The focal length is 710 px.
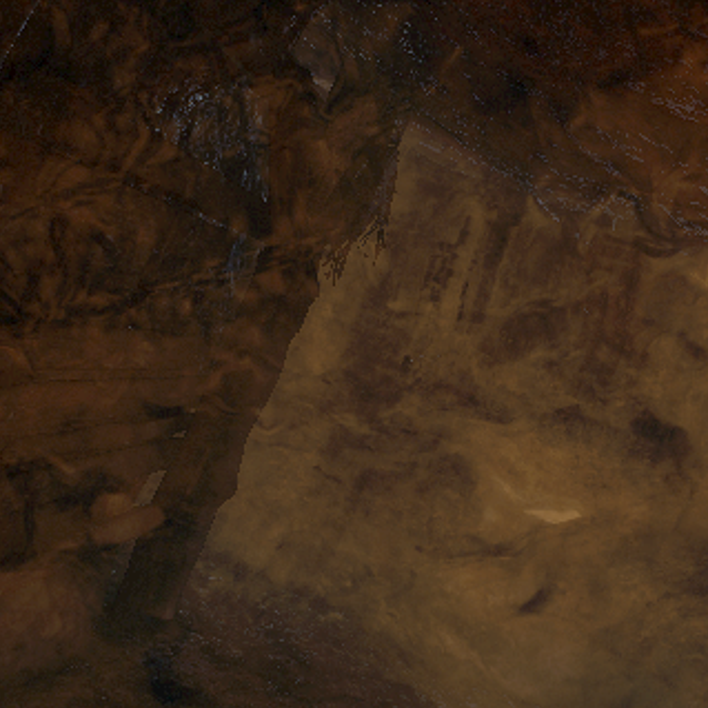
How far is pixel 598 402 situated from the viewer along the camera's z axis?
20.9 ft

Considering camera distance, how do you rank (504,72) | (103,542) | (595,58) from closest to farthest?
(595,58) → (504,72) → (103,542)

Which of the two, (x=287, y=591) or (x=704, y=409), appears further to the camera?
(x=287, y=591)

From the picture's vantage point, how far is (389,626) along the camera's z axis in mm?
6646

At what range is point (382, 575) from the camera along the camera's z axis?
6.99 m

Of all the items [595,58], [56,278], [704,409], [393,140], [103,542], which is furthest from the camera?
[704,409]

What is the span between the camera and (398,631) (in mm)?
6584

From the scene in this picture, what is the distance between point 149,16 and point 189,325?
2.07 meters

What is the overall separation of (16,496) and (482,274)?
4.56 m

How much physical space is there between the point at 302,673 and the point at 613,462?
337 cm

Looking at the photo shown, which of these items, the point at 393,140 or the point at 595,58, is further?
the point at 393,140

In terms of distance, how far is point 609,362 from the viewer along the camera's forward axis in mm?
6302

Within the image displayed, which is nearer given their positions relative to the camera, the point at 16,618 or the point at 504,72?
the point at 504,72

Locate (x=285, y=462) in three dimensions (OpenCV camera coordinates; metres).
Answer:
(-0.65, 1.15, 7.52)

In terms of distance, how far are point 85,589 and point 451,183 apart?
15.3 feet

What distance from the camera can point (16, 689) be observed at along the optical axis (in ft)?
15.0

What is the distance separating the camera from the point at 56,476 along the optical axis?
4116mm

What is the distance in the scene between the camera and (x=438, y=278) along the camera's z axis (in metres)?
7.15

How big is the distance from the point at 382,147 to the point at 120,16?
2230mm

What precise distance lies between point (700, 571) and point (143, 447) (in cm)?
520

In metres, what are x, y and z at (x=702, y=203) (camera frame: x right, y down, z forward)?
(2.16, -0.93, 4.16)

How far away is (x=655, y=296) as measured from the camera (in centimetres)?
601

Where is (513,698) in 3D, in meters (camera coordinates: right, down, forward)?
(1.60, 3.46, 6.68)
